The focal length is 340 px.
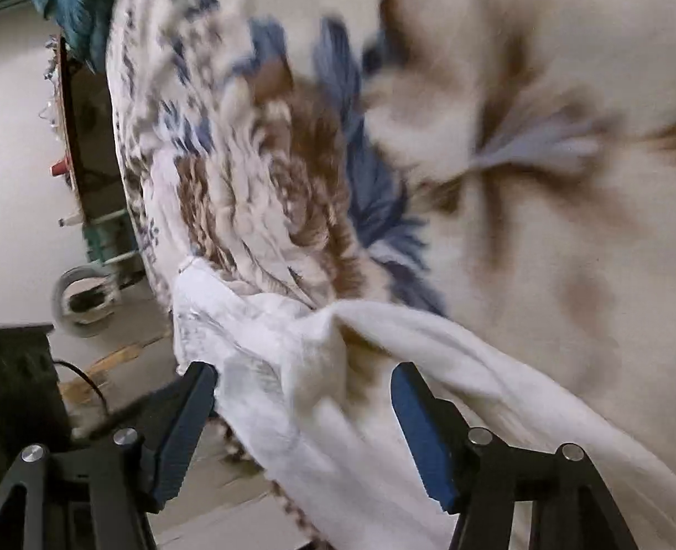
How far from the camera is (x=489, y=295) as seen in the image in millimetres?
128

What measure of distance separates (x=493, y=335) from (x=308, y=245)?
4.94 inches

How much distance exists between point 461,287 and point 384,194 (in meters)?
0.056

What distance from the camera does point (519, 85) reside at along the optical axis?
9.3 centimetres

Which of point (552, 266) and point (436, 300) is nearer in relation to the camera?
point (552, 266)

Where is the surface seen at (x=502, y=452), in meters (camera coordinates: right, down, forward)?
(0.043, 0.044, 0.070)

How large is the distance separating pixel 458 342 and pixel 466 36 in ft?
0.407

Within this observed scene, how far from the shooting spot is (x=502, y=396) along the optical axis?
0.123m

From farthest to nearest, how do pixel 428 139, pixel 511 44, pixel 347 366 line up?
pixel 347 366, pixel 428 139, pixel 511 44

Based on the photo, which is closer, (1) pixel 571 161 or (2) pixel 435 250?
(1) pixel 571 161

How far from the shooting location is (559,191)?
0.095 metres

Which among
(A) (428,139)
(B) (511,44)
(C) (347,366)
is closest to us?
(B) (511,44)

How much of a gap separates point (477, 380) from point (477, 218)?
66 mm

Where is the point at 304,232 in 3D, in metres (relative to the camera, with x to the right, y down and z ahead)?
(-0.021, -0.027, 0.213)

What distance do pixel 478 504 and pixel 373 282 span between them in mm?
131

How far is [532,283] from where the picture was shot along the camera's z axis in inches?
4.42

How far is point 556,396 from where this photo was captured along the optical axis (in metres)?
0.106

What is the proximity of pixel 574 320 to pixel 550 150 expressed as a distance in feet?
0.195

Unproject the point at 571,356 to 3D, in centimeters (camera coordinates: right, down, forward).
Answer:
(8.9, 3.0, 10.4)

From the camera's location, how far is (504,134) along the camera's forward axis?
10.6cm

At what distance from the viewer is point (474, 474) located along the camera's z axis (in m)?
0.066

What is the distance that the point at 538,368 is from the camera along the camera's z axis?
0.116 m

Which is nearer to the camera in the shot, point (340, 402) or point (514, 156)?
point (514, 156)
